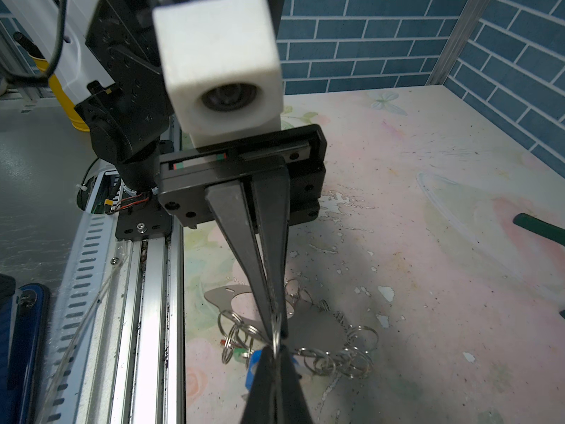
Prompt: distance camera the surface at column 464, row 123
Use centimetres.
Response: about 58.6 centimetres

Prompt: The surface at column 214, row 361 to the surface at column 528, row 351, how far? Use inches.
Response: about 14.1 inches

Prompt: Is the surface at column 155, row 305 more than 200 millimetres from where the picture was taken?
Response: yes

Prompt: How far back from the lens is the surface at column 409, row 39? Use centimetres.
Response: about 65.4 centimetres

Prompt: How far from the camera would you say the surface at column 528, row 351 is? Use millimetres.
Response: about 283 millimetres

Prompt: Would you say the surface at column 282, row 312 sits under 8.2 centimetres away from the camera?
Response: no

